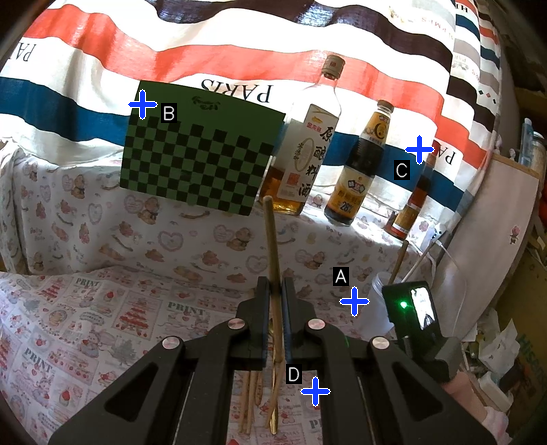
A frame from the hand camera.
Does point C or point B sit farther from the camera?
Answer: point C
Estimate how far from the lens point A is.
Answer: about 421mm
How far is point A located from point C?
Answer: about 339mm
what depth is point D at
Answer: about 204mm
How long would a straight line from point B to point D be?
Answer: about 396mm
